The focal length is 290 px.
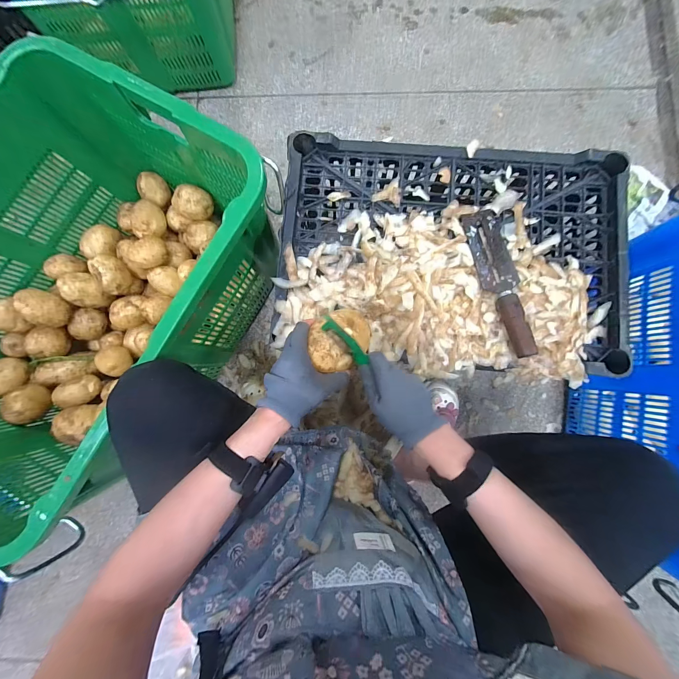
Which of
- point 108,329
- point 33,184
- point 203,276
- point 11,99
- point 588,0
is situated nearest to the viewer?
point 203,276

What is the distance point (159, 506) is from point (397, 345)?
13.92 inches

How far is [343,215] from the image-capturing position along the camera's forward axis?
0.496 metres

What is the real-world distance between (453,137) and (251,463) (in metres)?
0.929

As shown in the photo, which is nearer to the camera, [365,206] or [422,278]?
[422,278]

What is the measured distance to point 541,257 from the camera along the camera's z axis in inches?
18.23

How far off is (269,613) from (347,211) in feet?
1.832

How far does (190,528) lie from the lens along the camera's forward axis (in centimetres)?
27.0

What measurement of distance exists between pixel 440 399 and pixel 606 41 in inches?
43.11

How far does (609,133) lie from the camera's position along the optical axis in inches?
30.06

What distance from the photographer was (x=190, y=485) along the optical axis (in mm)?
287

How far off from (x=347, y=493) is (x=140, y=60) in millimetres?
1116

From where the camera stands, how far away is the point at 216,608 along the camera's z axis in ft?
1.088

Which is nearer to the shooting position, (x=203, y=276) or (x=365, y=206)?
(x=203, y=276)

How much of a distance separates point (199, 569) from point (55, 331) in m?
0.618

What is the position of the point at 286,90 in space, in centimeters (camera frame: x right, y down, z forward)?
(-15.4, -72.4, 83.1)

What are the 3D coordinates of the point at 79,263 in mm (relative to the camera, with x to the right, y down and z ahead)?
(-587, -173, 646)

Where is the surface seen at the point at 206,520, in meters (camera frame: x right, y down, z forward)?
(-0.129, 0.176, 0.279)

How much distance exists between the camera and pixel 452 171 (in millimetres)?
491

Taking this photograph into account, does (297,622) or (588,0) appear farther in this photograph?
(588,0)

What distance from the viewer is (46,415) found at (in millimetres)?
635

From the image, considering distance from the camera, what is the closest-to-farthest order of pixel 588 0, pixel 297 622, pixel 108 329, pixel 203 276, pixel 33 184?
pixel 297 622, pixel 203 276, pixel 33 184, pixel 108 329, pixel 588 0

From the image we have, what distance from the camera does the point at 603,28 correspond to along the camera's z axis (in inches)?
31.26
